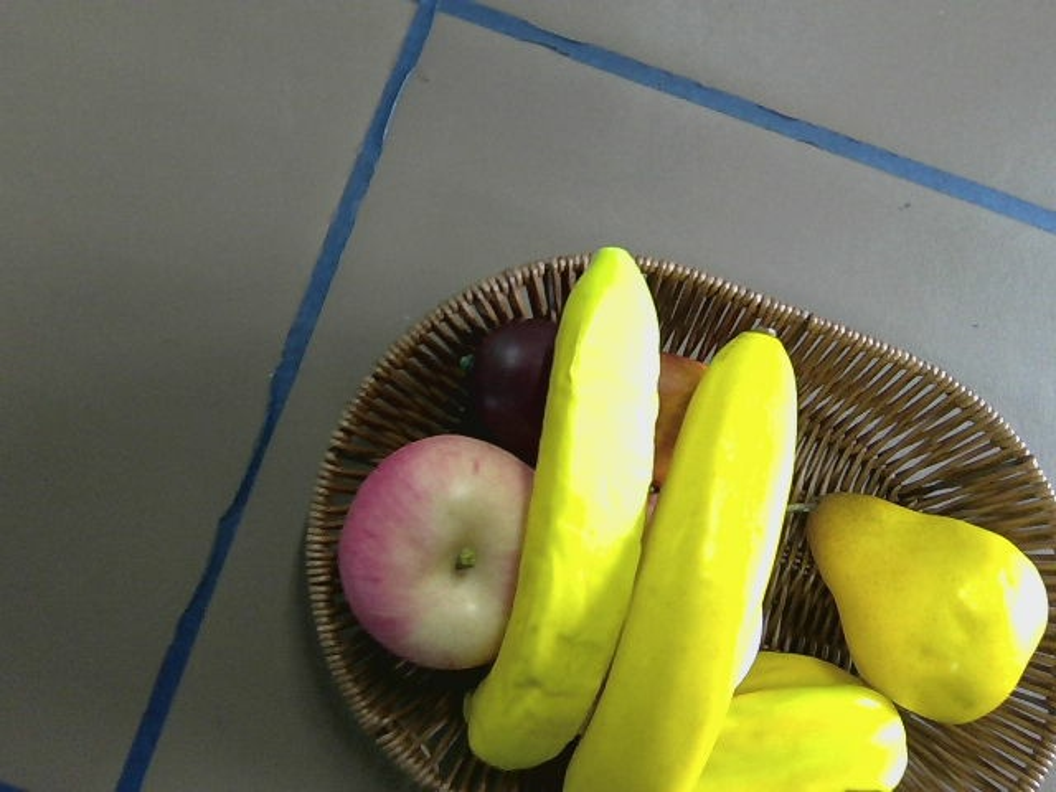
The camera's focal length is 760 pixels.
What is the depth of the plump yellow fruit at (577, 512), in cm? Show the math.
Actual span ~ 3.6 cm
Opposite edges: (531, 501), (641, 528)
Apparent span = sqrt((641 - 531)**2 + (528 - 501)**2) = 113 px
Depth = focal length * actual span / apparent span = 760 * 3.6 / 113 = 24.2 cm
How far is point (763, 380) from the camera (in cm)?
25.6
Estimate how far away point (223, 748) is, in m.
0.332
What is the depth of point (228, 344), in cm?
34.4
